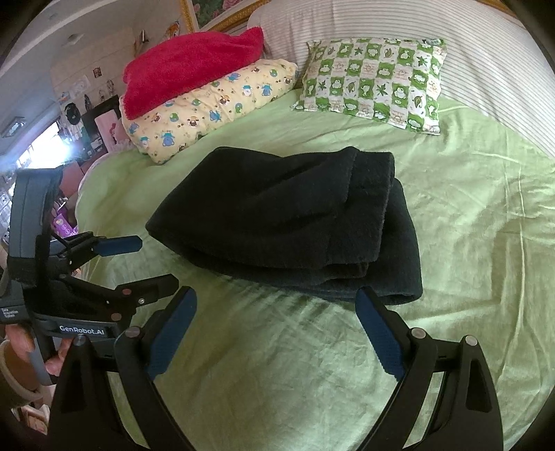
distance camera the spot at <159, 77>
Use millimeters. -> around 363 mm
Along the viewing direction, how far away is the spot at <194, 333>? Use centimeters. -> around 15.9 cm
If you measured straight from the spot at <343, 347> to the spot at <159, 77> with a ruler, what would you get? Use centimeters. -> around 60.8 cm
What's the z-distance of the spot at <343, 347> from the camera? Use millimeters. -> around 133 mm
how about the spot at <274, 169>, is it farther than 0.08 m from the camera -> yes
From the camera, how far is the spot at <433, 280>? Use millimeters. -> around 148 mm
